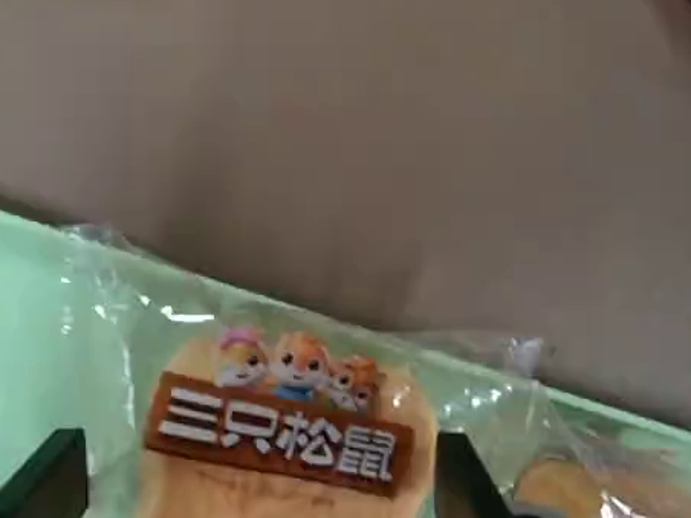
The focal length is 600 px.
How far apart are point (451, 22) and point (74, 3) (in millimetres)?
119

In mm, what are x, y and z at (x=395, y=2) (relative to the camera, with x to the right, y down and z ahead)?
(16, -82, 190)

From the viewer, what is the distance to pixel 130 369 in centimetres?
18.2

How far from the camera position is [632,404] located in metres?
0.213

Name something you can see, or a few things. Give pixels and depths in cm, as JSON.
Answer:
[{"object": "bread pack", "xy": [280, 517], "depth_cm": 14.9}]

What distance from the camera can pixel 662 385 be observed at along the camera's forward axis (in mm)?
215

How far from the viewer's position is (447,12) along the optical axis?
0.632 feet

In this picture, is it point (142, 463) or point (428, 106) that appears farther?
point (428, 106)

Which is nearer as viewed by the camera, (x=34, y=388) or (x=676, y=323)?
(x=34, y=388)

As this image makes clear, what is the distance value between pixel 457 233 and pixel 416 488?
8.1cm

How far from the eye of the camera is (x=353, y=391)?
0.515 feet

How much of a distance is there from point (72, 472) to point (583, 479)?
148mm

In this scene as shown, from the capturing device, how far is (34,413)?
17.8 cm

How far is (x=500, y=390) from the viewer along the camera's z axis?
0.191 metres

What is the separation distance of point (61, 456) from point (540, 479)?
13.9cm

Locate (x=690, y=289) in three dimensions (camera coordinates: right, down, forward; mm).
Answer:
(118, 10, 214)

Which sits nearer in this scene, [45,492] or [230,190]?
[45,492]

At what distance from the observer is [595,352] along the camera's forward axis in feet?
0.688
